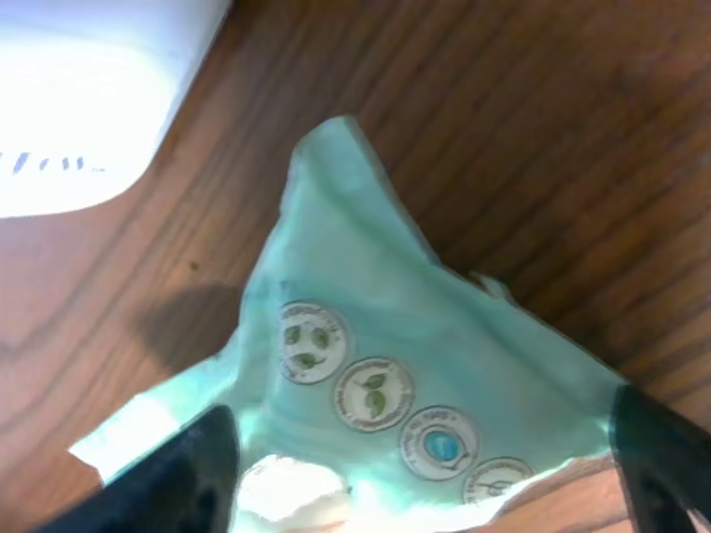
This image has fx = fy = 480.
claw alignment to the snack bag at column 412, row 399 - right: 0.0 inches and up: 0.4 inches
